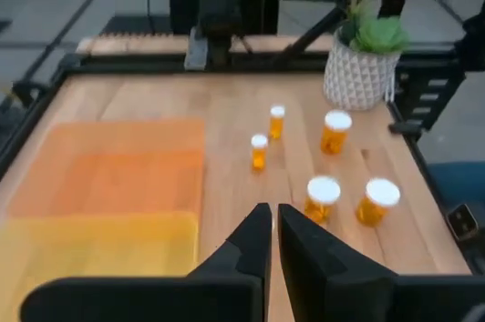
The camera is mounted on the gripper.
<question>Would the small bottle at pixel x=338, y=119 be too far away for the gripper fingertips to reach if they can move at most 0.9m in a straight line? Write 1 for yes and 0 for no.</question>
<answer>0</answer>
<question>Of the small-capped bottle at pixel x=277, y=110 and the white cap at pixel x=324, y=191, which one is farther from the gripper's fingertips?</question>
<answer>the small-capped bottle</answer>
